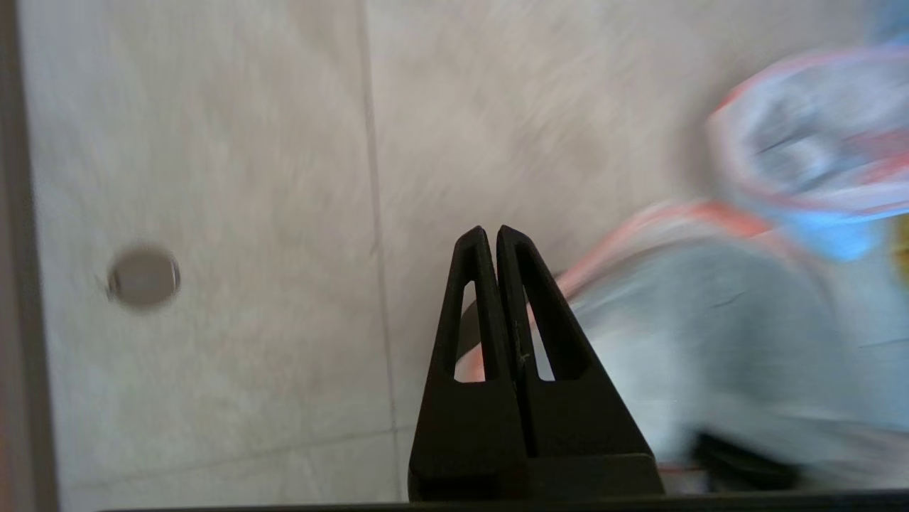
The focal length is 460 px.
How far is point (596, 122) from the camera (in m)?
0.572
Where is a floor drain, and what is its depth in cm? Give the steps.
Position in the image: (142, 278)
Edge pixels: (144, 244), (144, 309)
Apparent size = 309 - 244 = 65 px
Actual size: about 6.2 cm
Distance = focal length * actual size / apparent size = 460 * 6.2 / 65 = 43.9 cm
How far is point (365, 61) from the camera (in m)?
0.502
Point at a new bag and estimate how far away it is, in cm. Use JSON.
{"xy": [709, 356], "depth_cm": 23.3}
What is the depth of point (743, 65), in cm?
63.3
